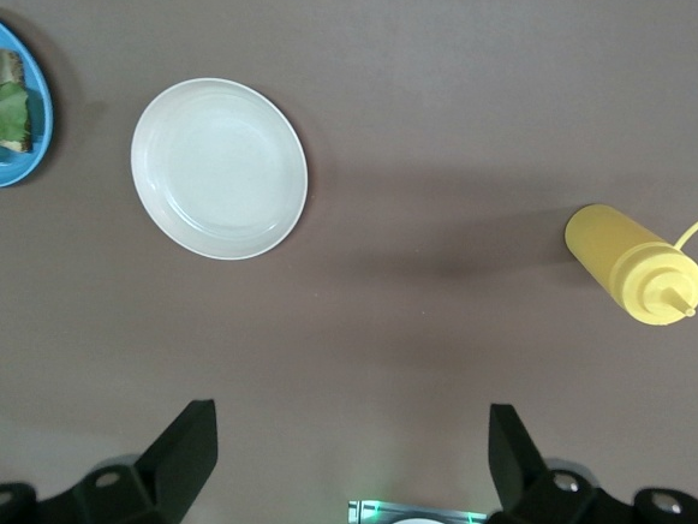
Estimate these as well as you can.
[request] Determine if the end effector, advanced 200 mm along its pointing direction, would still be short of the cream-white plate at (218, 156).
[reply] Yes.
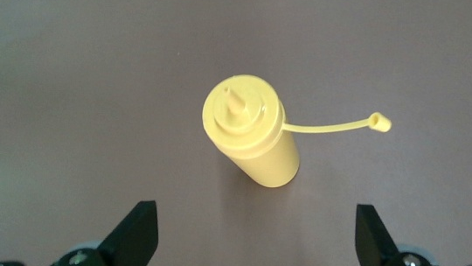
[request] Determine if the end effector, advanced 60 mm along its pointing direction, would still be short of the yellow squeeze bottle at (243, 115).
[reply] Yes.
